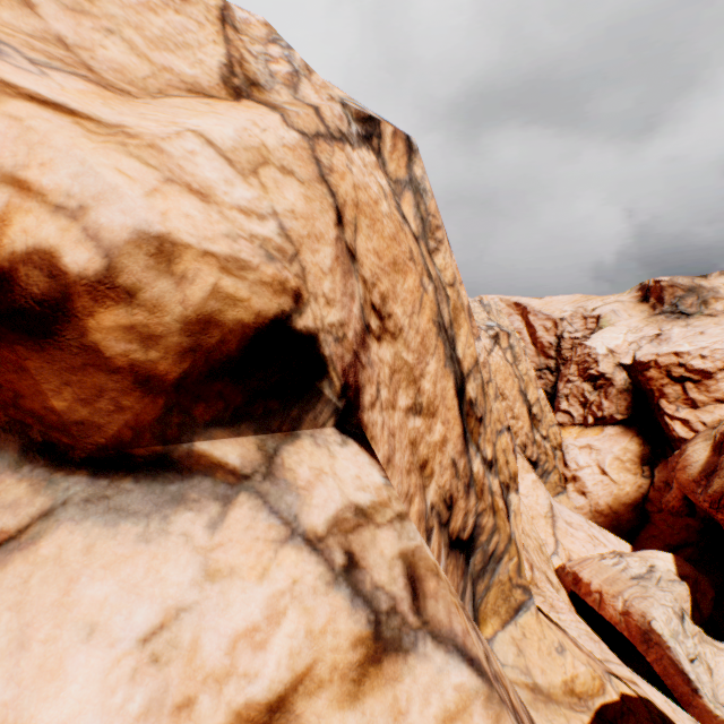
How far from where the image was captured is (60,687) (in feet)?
7.29

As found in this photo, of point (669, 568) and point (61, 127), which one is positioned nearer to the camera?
point (61, 127)

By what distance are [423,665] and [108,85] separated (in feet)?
21.1

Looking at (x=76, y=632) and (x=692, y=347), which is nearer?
(x=76, y=632)

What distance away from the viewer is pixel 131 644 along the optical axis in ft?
8.06

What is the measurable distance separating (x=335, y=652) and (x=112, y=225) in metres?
3.76

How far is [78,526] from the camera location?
2.76 m

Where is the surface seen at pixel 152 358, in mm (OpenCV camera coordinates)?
(-1762, -33, 3039)

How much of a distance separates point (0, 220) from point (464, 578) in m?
10.9

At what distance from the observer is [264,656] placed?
2.68 meters

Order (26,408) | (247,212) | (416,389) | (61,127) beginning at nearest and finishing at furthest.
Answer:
(61,127) < (26,408) < (247,212) < (416,389)

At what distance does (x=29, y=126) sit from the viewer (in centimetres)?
265

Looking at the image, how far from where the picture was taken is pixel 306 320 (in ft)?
13.4

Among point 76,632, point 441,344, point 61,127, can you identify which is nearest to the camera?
point 76,632

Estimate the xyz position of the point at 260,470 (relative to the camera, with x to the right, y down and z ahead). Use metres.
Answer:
(-1.02, 1.09, 3.65)

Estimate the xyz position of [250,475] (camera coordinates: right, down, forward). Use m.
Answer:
(-1.09, 1.11, 3.55)

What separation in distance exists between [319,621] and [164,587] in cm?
123

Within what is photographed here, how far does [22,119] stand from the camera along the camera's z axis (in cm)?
265

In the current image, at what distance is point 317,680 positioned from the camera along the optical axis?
271cm

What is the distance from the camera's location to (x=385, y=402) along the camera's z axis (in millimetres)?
5902

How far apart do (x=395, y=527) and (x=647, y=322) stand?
166 feet

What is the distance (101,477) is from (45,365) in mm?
1007

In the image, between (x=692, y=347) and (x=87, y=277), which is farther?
(x=692, y=347)
